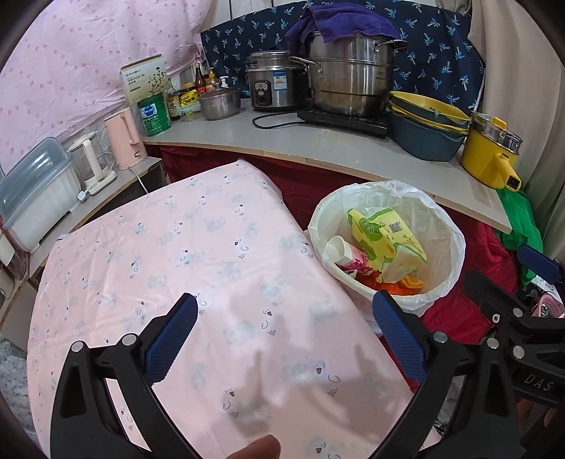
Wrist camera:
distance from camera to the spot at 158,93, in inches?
That's 28.0 inches.
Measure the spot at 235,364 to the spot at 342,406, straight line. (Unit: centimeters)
The distance is about 12.2 centimeters.
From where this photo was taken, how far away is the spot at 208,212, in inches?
Looks like 15.5 inches.
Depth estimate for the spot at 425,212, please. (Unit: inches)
The depth is 13.4 inches.
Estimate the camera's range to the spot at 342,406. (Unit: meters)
I'd estimate 0.156 meters.
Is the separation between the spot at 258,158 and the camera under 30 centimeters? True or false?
False
